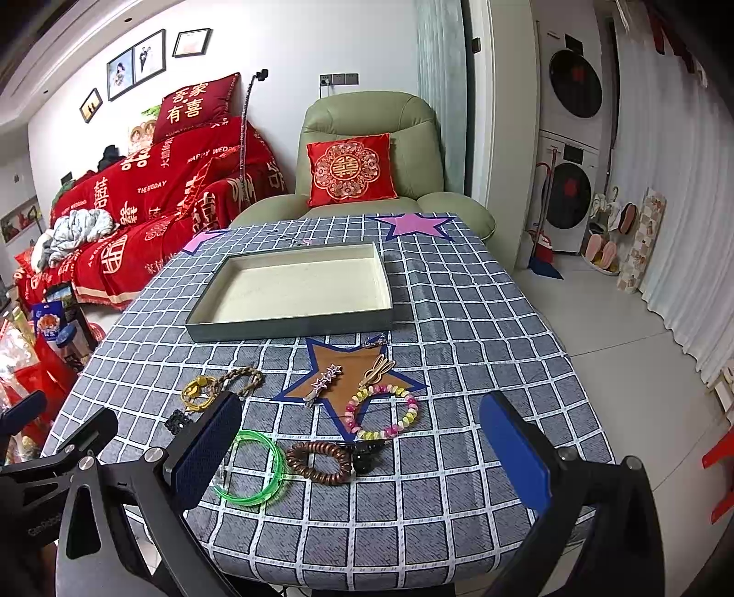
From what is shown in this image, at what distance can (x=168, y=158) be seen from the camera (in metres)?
1.38

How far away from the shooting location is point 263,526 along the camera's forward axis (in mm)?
180

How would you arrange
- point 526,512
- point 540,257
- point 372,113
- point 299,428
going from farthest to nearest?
point 540,257 > point 372,113 > point 299,428 > point 526,512

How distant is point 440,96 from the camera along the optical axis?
3.742 feet

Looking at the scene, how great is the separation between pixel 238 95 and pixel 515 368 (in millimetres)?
2148

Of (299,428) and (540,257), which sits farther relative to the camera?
(540,257)

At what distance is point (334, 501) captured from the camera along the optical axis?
202 mm

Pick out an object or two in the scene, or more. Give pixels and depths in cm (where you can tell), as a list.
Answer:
- empty shallow grey tray (294, 324): 35.0 cm
- yellow hair tie (196, 391)
- brown spiral tie (321, 462)
- green bangle (255, 466)
- table (482, 331): 35.9 cm
- braided tan ring (242, 379)

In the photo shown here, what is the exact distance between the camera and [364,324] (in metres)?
0.36

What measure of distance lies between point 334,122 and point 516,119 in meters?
0.94

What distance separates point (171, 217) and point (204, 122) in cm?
71.8

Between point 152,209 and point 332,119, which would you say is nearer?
point 332,119

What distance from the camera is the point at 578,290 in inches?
55.40

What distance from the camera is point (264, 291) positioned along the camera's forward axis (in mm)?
452

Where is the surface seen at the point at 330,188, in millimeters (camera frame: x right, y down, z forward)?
(-131, -564, 1187)

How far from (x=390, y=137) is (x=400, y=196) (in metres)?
0.34

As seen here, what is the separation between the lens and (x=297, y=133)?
162.3cm

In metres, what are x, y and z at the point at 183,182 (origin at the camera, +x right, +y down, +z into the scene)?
(-1.150, -0.861, 1.439)
